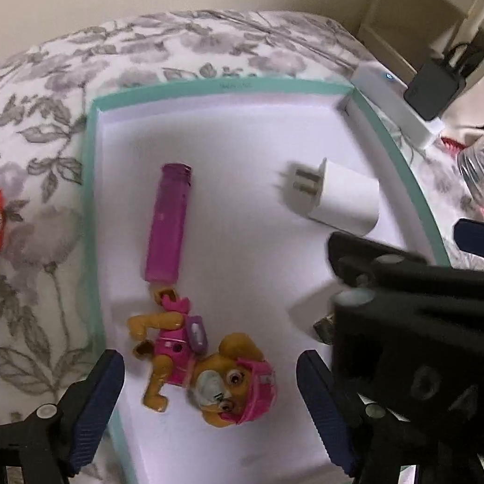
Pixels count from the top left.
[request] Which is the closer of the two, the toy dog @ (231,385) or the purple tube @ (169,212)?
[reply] the toy dog
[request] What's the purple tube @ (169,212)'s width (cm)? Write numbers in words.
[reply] two centimetres
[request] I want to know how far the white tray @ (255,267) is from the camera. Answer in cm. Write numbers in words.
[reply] seventeen centimetres
